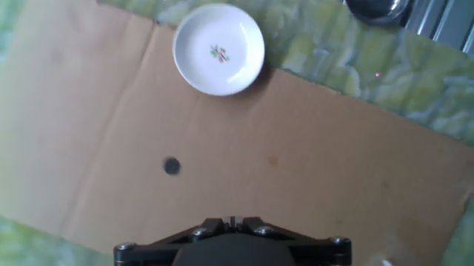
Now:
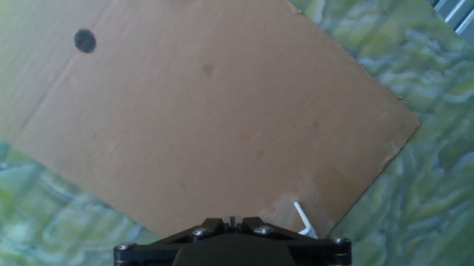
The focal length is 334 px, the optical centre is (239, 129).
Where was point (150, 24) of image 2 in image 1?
[218, 138]
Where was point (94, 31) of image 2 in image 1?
[176, 156]
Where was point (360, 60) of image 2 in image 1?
[408, 116]
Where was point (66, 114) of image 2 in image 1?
[168, 228]
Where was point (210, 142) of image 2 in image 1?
[291, 223]
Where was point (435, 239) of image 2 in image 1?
out of view
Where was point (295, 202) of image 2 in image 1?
[384, 260]
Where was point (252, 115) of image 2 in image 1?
[323, 190]
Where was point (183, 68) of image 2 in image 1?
[252, 165]
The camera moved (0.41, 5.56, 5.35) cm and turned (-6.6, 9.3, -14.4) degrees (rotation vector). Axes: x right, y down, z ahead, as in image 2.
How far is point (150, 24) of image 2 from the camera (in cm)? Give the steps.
Match in image 1: (218, 138)
Lens distortion: small
With the camera's turn undone = (218, 138) rotated by (6.6, -9.3, 14.4) degrees = (166, 87)
Parallax in y = 87 - 24 = 63 px
Pixels from centre = 87 - 129 = -42 px
Depth = (focal length * move down - pixels from centre * move ahead) / parallax = (334 * 5.56 - (-42) * 5.35) / 63 = (1857.04 - (-224.7)) / 63 = 2081.74 / 63 = 33.0 cm
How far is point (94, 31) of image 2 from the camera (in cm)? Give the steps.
Match in image 1: (176, 156)
Lens distortion: small
With the camera's turn undone = (176, 156) rotated by (6.6, -9.3, 14.4) degrees = (118, 94)
Parallax in y = 94 - 31 = 63 px
Pixels from centre = 94 - 129 = -35 px
Depth = (focal length * move down - pixels from centre * move ahead) / parallax = (334 * 5.56 - (-35) * 5.35) / 63 = (1857.04 - (-187.25)) / 63 = 2044.29 / 63 = 32.4 cm
